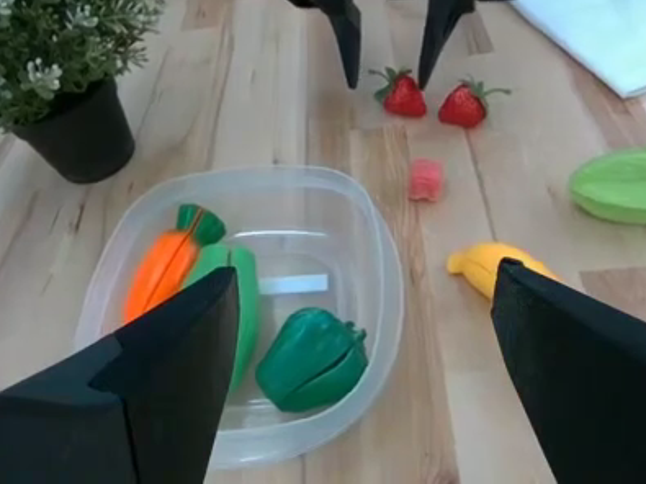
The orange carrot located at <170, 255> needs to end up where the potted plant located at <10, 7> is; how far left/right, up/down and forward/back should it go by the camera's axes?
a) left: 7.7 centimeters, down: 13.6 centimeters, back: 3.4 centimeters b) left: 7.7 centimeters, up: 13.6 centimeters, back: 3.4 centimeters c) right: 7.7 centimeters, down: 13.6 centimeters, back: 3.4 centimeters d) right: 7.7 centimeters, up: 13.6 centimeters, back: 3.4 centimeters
b)
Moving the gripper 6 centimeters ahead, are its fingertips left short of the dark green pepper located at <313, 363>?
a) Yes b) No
a)
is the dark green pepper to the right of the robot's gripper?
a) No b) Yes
a)
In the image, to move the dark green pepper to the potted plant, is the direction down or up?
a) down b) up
b)
